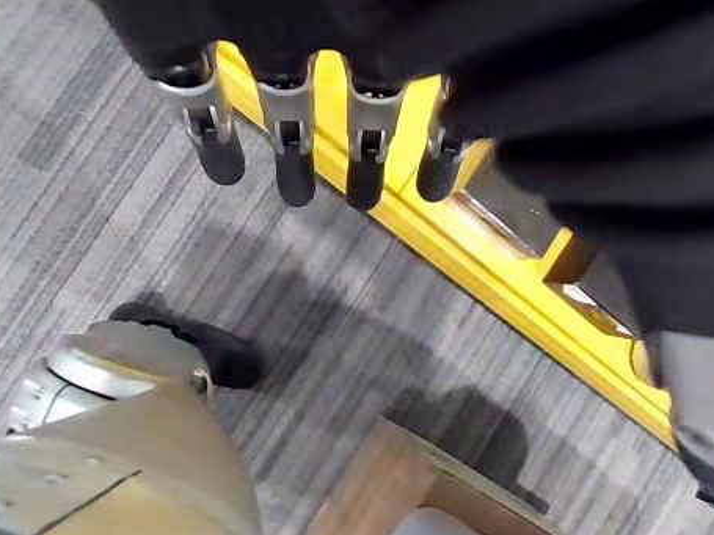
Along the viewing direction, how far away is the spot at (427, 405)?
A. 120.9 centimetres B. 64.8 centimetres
B. 64.8 centimetres

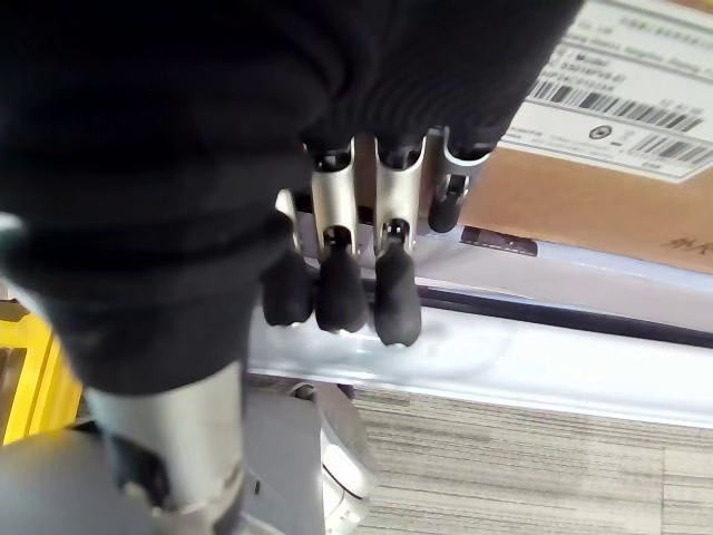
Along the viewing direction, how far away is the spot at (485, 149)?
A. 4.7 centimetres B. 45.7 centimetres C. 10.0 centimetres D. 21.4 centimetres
C. 10.0 centimetres

